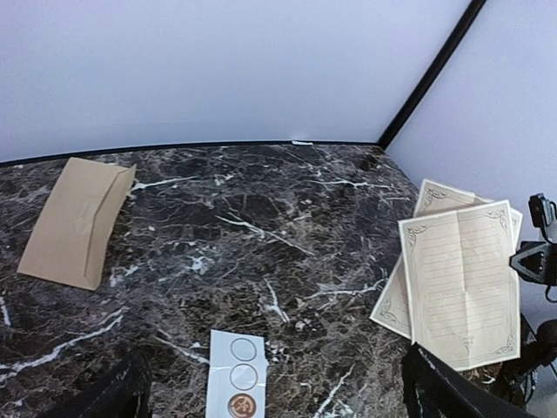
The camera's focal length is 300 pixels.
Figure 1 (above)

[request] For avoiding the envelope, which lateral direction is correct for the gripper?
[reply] right
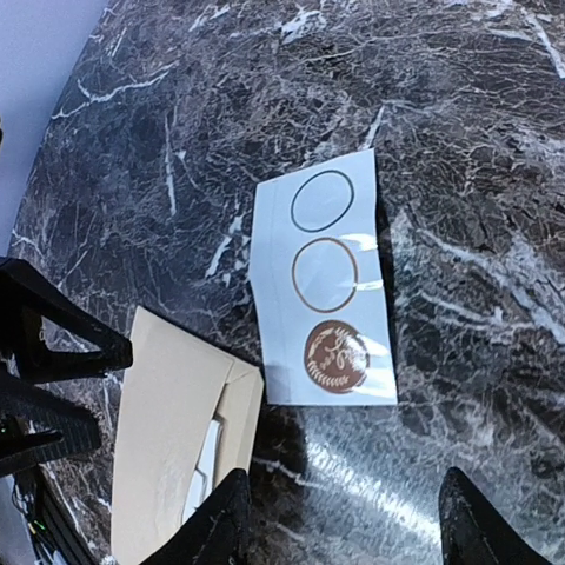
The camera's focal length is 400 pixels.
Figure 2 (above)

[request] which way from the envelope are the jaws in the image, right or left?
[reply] right
